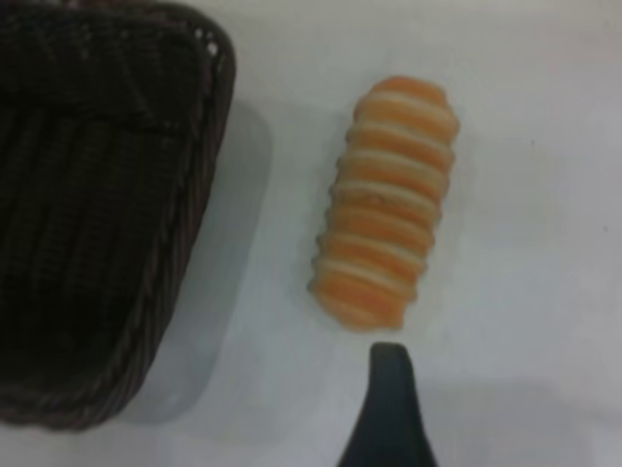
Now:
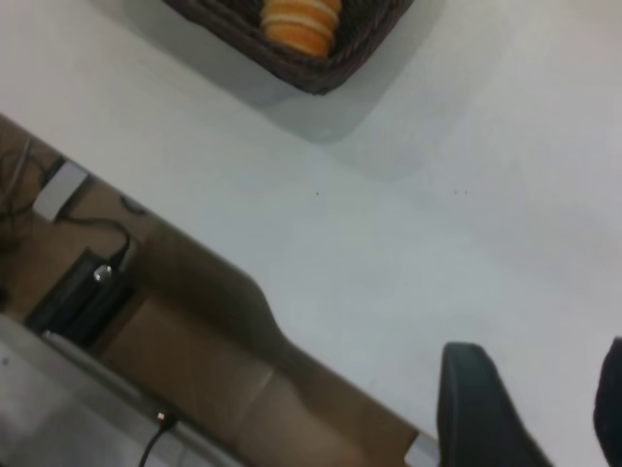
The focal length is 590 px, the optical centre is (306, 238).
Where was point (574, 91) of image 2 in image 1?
[479, 197]
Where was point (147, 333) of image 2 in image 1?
out of view
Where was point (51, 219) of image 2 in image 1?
out of view
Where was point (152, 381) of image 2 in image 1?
out of view
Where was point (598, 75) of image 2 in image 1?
[500, 162]
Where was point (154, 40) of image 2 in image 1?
out of view
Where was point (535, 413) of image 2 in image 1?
out of view
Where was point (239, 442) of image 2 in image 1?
out of view
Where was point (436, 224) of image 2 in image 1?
out of view
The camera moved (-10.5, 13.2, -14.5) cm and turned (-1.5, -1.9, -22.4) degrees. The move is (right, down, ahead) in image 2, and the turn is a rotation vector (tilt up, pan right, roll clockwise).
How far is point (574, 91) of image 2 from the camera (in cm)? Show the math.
Match in image 1: (479, 197)
Lens distortion: small
Corrected for the turn = (479, 197) rotated by (1.5, 1.9, 22.4) degrees = (506, 255)
Shift in y = 255 - 91 = 164 px
Pixels from centre = 255 - 238 = 17 px
Depth = (focal length * move down - pixels from centre * move ahead) / shift = (590 * 13.2 - 17 * (-14.5)) / 164 = (7788 - (-246.5)) / 164 = 8034.5 / 164 = 49.0 cm
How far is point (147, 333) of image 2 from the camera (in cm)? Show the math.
Match in image 1: out of view, so can't triangulate
Depth by eye: about 121.9 cm
